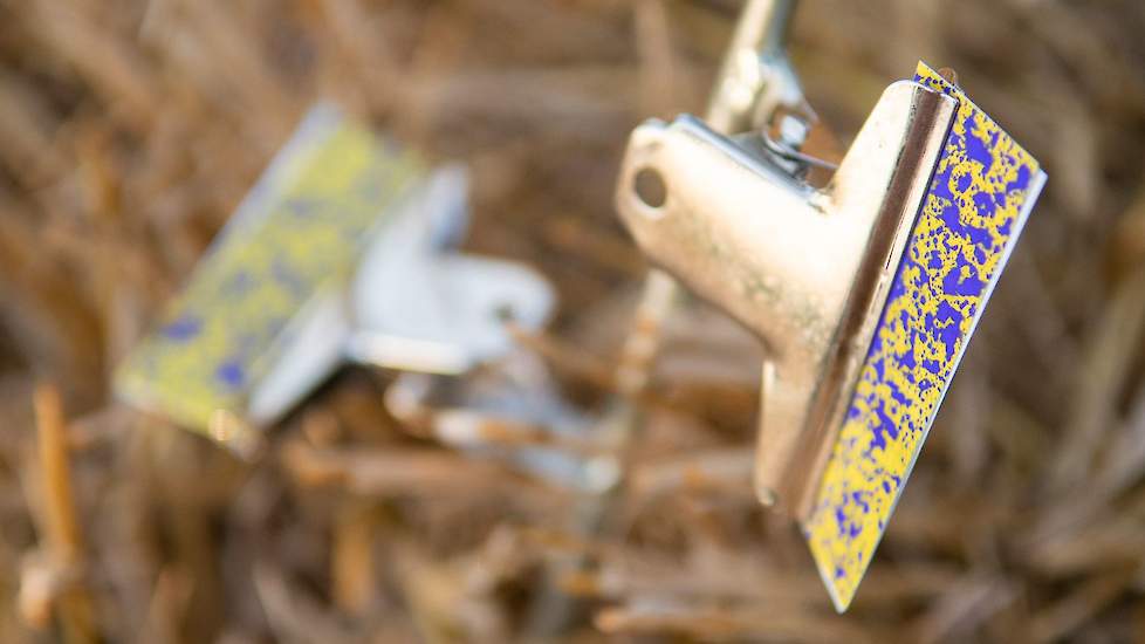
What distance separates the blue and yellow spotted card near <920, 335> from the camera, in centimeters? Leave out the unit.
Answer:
27.8
